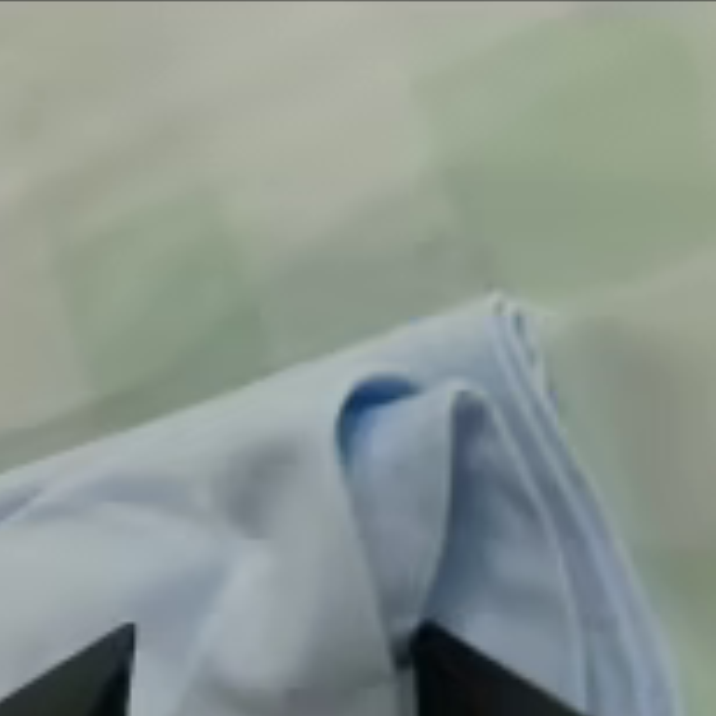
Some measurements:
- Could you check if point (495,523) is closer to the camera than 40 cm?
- yes
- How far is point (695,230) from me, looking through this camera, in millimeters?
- ~170 mm
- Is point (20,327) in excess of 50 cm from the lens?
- no
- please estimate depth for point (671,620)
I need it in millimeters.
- ~173 mm
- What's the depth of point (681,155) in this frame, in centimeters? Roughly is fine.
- ~17 cm
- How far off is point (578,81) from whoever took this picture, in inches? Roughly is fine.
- ~7 in
